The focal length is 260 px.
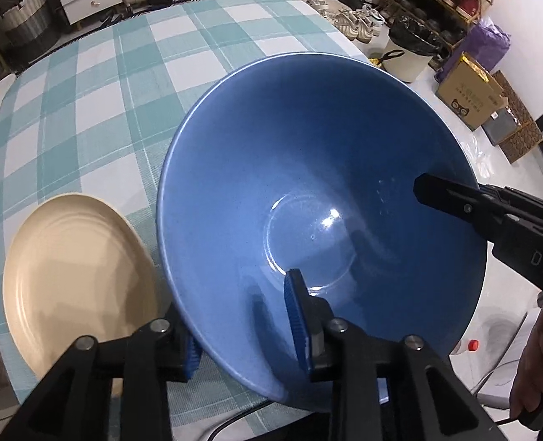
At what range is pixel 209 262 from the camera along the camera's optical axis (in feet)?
0.355

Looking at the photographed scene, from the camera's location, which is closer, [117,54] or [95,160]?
[95,160]

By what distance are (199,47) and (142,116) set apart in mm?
160

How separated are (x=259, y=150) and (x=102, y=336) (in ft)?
0.709

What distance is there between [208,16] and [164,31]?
0.091 metres

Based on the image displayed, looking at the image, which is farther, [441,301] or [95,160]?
[95,160]

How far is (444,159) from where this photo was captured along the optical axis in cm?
12.8

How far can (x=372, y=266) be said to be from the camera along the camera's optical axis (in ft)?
0.540

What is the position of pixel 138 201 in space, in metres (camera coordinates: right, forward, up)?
(-0.139, 0.244, 0.019)

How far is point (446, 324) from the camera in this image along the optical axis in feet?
0.359

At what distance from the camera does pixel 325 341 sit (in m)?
0.076

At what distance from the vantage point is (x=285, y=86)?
0.407 feet

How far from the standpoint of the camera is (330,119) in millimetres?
148

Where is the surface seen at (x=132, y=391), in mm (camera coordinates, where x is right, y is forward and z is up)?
(-33, 46, -43)

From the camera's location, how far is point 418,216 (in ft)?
0.488

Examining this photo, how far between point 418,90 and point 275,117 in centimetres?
132.2

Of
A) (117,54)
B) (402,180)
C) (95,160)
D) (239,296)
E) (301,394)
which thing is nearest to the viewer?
(301,394)

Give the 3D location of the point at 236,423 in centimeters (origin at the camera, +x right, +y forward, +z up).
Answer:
(-2.9, 19.2, -19.7)

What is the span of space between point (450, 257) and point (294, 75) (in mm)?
138

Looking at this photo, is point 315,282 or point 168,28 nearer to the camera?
point 315,282

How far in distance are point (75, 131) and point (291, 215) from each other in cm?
30.9

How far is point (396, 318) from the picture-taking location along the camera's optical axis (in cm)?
13.8

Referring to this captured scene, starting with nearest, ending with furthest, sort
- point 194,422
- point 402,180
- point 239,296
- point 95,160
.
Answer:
point 239,296
point 402,180
point 194,422
point 95,160
